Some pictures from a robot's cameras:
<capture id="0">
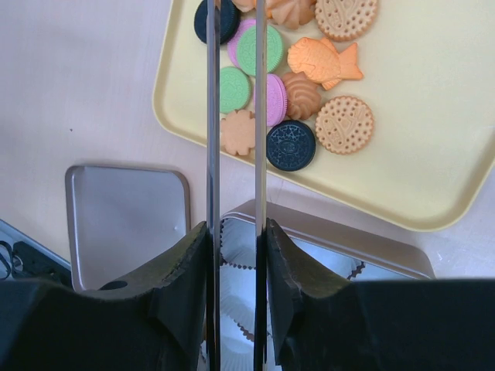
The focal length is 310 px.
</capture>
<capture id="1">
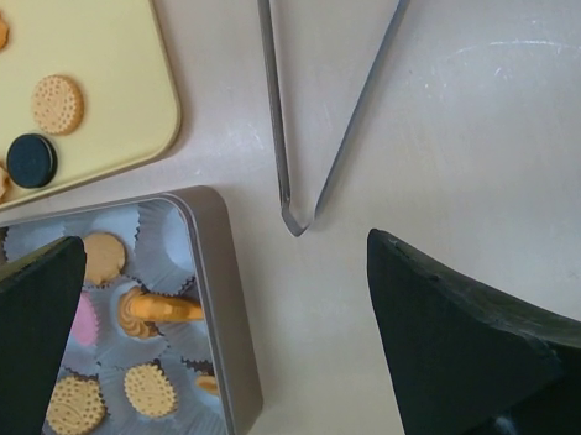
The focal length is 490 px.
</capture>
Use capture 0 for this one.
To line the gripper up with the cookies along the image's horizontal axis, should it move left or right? right
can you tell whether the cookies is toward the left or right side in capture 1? left
